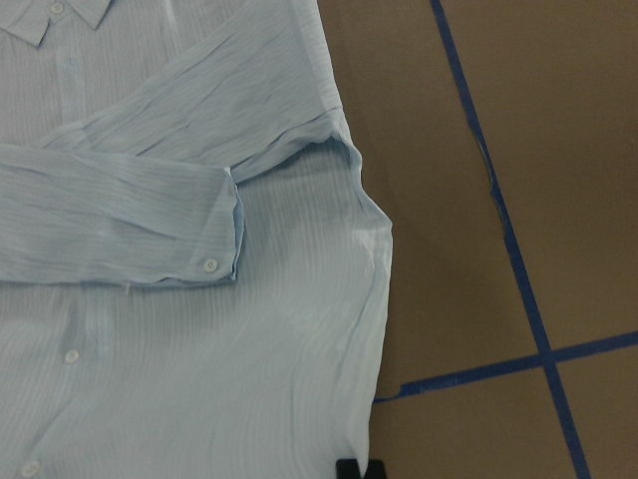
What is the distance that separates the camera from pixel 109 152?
453mm

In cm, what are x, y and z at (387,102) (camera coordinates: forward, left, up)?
(42.7, -6.2, 12.6)

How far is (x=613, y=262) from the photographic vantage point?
37.5 cm

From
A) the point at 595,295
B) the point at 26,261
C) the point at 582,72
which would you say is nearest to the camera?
the point at 595,295

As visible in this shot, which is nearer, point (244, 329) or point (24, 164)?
point (244, 329)

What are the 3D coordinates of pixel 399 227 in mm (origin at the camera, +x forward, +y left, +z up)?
(404, -69, 10)

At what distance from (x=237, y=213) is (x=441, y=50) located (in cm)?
24.2

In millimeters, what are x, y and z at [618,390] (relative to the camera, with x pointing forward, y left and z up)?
(356, -232, -119)

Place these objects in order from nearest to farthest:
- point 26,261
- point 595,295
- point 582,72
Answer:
point 595,295 < point 582,72 < point 26,261

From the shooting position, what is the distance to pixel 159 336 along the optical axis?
1.349ft

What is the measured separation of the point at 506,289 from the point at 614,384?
0.106 m

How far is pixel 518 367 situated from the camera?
0.370 m

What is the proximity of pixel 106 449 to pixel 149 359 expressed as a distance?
0.076 m

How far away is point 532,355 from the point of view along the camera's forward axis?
0.370 metres

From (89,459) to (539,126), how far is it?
475mm

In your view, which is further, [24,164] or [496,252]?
[24,164]

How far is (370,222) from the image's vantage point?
400 millimetres

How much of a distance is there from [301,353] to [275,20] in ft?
1.060

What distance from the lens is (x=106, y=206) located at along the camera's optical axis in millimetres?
443

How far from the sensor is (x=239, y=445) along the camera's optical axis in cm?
33.0

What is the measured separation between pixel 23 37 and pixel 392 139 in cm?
41.3

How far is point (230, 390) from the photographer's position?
14.16 inches
